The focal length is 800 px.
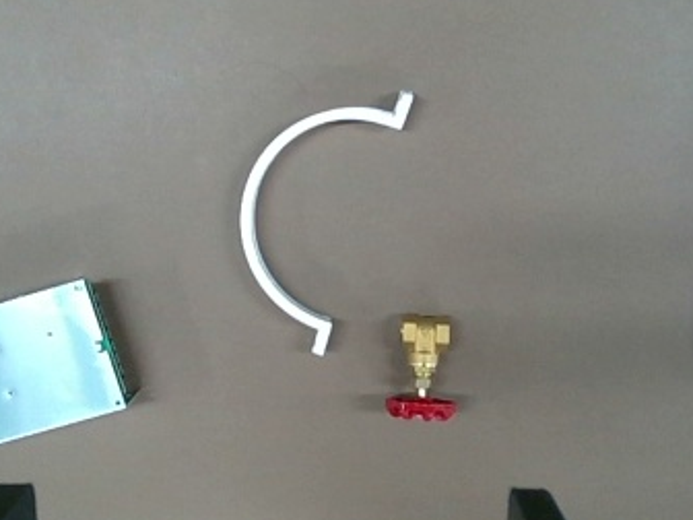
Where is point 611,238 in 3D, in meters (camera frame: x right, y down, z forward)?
(0.195, -0.016, 0.596)

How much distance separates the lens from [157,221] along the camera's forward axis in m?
0.591

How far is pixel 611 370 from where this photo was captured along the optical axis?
611 mm

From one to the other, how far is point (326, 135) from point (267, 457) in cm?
25.0

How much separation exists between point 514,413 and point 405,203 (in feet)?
0.594

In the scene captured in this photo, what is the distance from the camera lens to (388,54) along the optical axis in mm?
574

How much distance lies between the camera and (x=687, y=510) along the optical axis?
2.063 ft

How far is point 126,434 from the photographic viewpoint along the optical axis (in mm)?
616

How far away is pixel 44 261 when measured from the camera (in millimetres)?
595

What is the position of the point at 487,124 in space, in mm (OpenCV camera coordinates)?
(102, -99, 582)

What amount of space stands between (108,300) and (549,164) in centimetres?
34.4

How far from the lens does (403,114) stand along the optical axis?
0.556m

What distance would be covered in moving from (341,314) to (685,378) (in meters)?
0.265

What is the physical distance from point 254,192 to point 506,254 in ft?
0.627

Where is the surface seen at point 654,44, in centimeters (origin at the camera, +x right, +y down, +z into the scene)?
(22.2, -15.5, 57.4)

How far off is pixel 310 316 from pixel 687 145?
11.88 inches

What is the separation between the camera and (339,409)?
2.014ft

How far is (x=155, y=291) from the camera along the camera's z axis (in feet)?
1.966
